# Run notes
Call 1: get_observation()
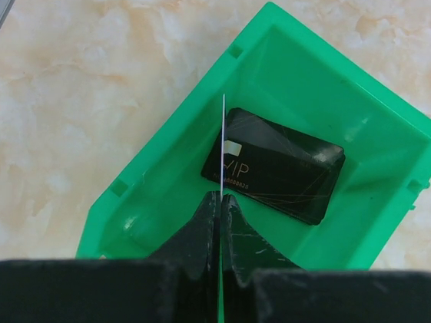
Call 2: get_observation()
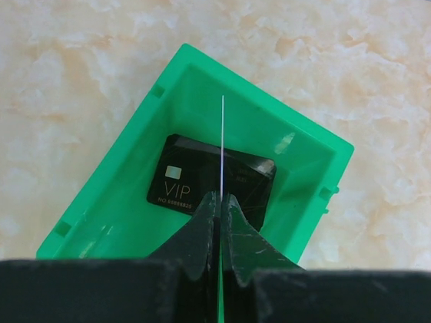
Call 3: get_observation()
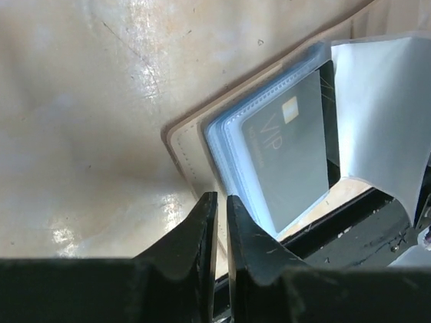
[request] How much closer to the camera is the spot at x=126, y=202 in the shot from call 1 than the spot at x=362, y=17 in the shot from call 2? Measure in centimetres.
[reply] 14.3 cm
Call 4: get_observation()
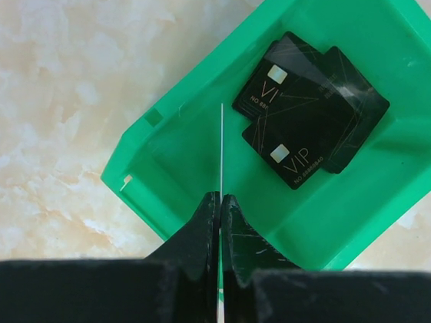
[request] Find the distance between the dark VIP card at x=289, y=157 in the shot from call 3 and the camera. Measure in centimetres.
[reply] 16.1 cm
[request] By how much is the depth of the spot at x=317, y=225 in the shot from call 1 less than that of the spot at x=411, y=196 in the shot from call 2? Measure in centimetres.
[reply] 5.1 cm
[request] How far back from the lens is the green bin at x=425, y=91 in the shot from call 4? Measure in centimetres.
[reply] 17.5 cm
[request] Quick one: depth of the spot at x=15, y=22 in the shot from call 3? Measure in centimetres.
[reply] 8.7 cm
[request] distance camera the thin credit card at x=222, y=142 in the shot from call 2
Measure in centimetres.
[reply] 26.0 cm
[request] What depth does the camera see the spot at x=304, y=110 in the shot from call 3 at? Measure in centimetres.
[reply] 15.2 cm
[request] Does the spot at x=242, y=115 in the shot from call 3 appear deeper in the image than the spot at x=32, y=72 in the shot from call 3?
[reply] yes
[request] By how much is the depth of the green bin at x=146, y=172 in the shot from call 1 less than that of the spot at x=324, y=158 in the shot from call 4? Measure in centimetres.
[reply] 6.6 cm
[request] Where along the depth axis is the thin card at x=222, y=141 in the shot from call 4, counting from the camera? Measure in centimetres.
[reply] 23.0 cm
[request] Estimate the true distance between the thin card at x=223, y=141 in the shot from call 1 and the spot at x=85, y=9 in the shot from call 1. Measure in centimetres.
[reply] 14.9 cm
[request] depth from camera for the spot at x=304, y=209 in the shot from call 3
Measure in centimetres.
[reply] 18.9 cm
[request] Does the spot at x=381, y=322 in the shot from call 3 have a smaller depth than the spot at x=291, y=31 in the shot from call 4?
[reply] yes
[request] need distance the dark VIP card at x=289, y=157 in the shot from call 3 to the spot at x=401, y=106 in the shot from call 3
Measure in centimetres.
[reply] 5.4 cm
